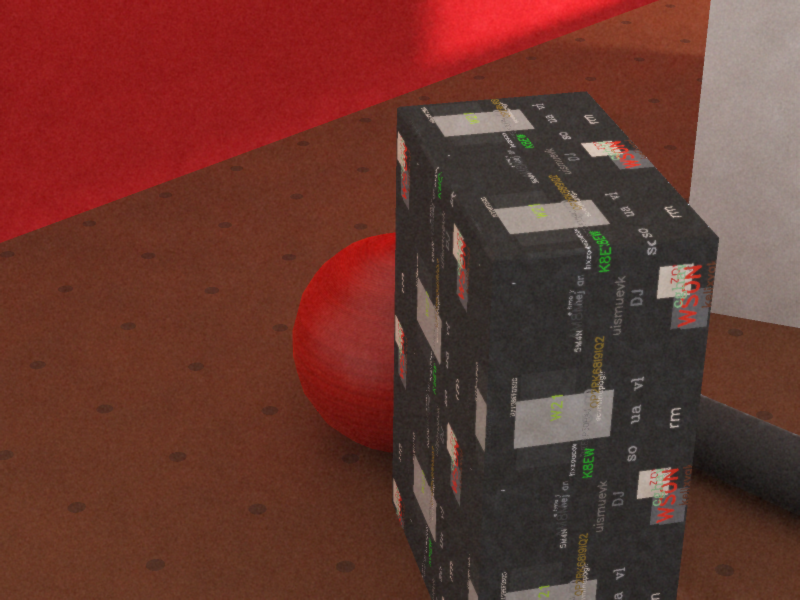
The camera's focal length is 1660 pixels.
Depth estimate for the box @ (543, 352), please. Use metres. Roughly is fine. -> 0.43
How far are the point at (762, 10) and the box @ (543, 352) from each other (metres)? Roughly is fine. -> 0.25
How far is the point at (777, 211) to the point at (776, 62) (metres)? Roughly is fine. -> 0.06
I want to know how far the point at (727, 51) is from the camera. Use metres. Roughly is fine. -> 0.64
